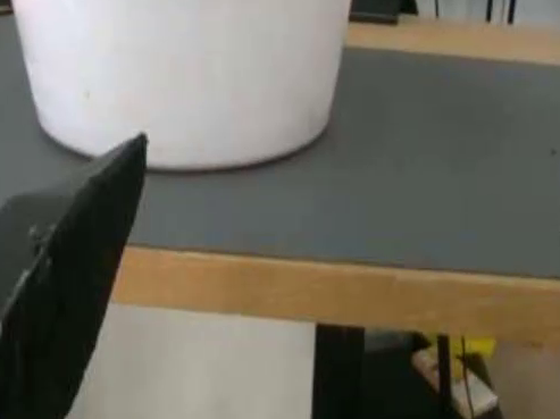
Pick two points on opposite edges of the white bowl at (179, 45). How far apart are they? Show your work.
Physical size ≈ 18.6 cm
Edges: (21, 38), (340, 53)
Size in the image = √((340 − 21)² + (53 − 38)²) = 319 px
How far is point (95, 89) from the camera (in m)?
0.294
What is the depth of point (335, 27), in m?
0.339
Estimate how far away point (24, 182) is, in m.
0.296
